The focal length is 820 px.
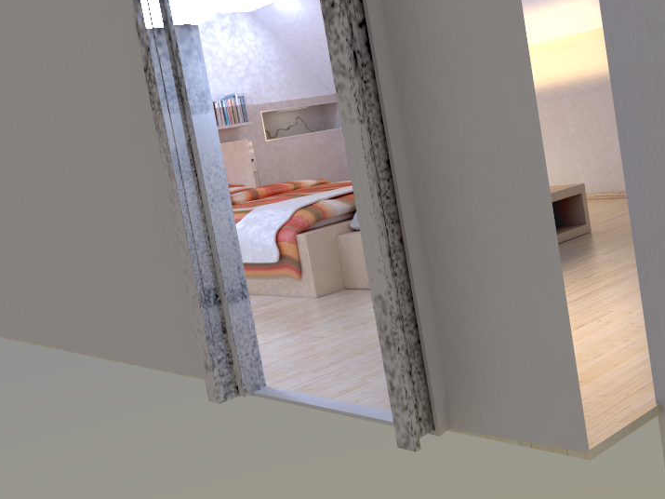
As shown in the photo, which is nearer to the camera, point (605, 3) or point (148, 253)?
point (605, 3)

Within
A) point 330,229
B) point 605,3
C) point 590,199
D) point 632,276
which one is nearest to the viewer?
point 605,3

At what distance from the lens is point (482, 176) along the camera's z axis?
2033 mm

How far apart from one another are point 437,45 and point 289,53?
21.0ft

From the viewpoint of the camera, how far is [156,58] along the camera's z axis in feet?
9.07

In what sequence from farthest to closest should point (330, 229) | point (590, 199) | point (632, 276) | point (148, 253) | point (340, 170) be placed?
point (340, 170) → point (590, 199) → point (330, 229) → point (632, 276) → point (148, 253)

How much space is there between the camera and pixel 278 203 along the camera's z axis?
5040mm

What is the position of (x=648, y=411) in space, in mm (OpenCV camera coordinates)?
(819, 418, 2168)

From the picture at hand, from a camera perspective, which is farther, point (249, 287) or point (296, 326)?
point (249, 287)

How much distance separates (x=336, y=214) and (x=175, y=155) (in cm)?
203

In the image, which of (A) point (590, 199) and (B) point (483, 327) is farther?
(A) point (590, 199)

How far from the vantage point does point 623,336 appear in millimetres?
2857

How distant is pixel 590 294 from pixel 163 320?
5.95ft

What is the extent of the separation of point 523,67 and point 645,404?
0.98m

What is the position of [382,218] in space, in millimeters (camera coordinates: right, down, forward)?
(133, -83, 2185)

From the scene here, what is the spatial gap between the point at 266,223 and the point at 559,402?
9.73 feet

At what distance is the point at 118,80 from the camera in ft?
10.9

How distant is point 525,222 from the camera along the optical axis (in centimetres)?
197

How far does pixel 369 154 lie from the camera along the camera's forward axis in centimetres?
209

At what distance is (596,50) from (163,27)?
14.7 feet

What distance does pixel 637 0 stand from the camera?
79.0 inches

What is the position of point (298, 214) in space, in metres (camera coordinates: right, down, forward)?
(-0.20, -0.20, 4.67)

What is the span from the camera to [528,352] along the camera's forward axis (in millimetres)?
2046
